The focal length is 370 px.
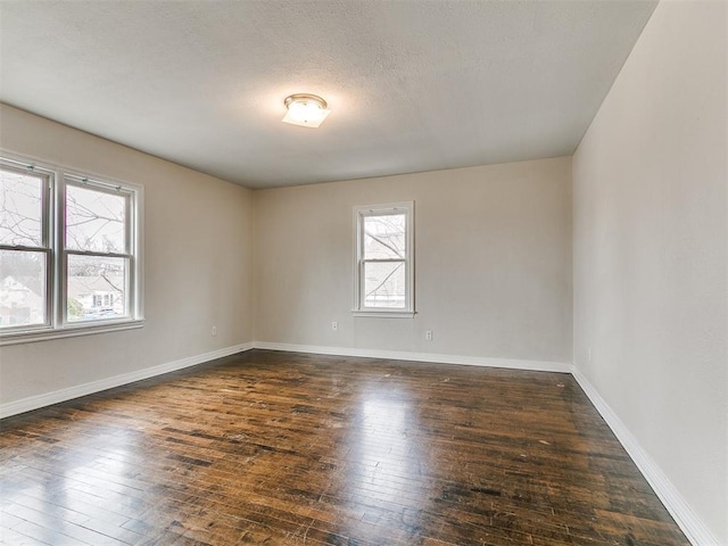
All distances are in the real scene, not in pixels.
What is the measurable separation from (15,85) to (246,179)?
110 inches

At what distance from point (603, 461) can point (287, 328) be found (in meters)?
4.47

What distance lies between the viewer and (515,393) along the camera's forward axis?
3639 millimetres

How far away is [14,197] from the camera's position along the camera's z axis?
3.12 m

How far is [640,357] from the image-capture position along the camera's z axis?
7.30ft

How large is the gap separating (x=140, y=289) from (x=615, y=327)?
15.2 ft

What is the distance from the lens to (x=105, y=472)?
7.09 ft

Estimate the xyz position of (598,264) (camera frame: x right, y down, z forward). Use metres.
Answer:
(2.05, -0.07, 3.20)

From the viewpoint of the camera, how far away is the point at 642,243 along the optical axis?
7.25 feet

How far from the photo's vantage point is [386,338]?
17.1ft

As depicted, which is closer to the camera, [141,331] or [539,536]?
[539,536]

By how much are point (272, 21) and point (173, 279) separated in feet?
11.4

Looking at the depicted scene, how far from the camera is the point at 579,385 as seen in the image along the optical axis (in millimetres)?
3850

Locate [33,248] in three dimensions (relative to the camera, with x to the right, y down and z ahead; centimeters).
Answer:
(-291, -22, 323)

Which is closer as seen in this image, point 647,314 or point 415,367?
point 647,314

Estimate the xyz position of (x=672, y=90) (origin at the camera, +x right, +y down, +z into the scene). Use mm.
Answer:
(1528, -903, 1816)

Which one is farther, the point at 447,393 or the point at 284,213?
the point at 284,213

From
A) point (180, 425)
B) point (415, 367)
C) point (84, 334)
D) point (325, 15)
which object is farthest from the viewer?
point (415, 367)

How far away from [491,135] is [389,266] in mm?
2225

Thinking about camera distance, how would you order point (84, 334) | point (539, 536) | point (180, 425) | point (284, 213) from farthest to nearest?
1. point (284, 213)
2. point (84, 334)
3. point (180, 425)
4. point (539, 536)

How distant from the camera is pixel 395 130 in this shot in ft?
11.7

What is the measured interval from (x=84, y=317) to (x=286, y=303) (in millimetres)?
2656

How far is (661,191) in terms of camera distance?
1.96m
